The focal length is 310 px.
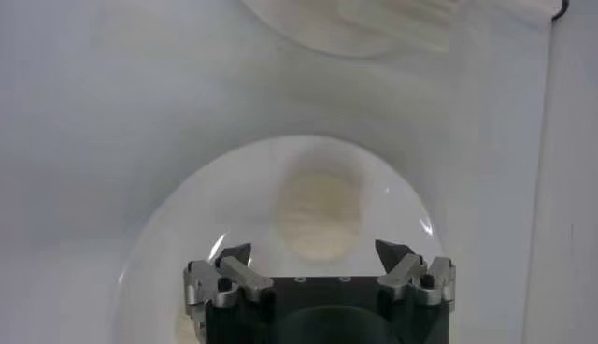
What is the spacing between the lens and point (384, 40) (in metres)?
0.330

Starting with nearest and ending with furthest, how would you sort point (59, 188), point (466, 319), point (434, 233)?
1. point (59, 188)
2. point (434, 233)
3. point (466, 319)

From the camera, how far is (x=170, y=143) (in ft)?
0.860

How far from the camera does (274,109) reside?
291 millimetres

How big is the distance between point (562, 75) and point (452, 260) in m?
0.292

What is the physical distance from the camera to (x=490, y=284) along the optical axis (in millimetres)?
381

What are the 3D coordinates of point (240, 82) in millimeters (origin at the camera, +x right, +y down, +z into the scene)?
(-55, -87, 281)

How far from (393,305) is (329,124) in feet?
0.649

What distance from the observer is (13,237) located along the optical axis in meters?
0.228

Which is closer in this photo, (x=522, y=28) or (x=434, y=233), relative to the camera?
(x=434, y=233)

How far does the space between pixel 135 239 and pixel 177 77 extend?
0.465 ft

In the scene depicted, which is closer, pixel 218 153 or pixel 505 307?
pixel 218 153

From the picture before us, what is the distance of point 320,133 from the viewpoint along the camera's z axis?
306 millimetres

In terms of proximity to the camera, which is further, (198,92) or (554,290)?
(554,290)

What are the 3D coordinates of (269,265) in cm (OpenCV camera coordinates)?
(-2.9, 8.1, 28.4)

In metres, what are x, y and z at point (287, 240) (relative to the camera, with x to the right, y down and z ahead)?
(-0.013, 0.059, 0.290)

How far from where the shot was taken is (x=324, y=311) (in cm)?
13.8

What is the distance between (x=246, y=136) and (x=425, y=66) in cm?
22.1

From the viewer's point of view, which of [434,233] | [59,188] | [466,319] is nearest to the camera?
[59,188]

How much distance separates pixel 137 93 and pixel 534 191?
0.480 m

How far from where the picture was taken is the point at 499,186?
0.385m

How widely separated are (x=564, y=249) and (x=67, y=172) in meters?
0.537

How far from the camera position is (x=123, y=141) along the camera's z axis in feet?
0.823
